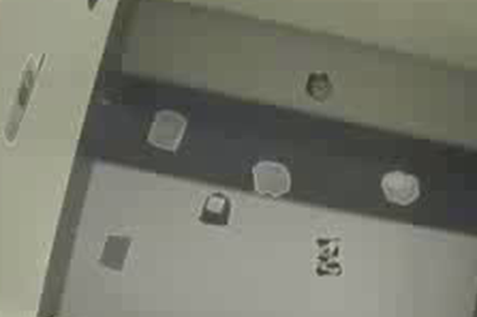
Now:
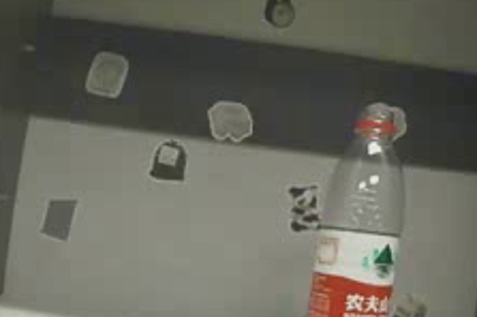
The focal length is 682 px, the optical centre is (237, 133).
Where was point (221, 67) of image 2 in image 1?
[266, 131]
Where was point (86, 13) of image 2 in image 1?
[152, 74]
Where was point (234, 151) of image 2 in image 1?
[272, 204]
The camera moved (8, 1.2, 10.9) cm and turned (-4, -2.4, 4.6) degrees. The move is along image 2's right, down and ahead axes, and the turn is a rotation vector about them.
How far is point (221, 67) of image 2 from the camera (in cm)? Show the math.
Match in image 1: (266, 131)
Lens distortion: too large to triangulate
Depth by eye: about 69.4 cm
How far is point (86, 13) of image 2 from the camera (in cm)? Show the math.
Match in image 1: (152, 74)
Lens distortion: too large to triangulate
Depth by eye: about 69.0 cm
